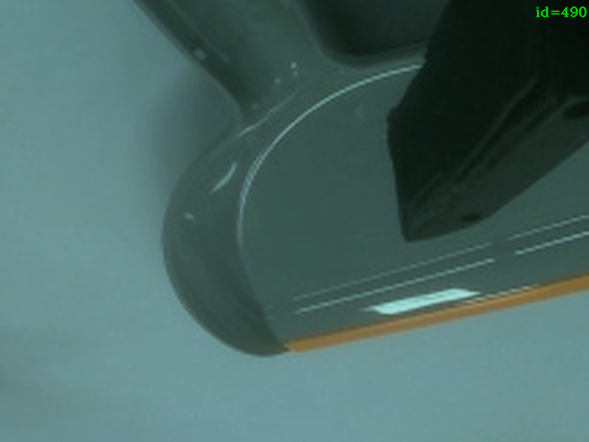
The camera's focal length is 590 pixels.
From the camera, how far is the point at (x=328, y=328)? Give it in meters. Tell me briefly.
Somewhere near 0.268 metres.
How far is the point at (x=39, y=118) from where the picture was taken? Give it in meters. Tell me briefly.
Its depth is about 0.192 metres.
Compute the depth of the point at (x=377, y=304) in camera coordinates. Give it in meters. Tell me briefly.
Around 0.255 metres.
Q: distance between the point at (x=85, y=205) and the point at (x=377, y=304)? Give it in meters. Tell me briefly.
It's about 0.126 metres.
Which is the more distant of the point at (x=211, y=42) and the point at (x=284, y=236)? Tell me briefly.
The point at (x=284, y=236), I'd say.
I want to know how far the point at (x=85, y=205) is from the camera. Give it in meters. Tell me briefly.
About 0.223 metres.
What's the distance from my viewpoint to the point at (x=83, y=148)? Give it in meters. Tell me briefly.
Its depth is about 0.202 metres.
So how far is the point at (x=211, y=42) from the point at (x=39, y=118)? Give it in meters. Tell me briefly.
Around 0.089 metres.
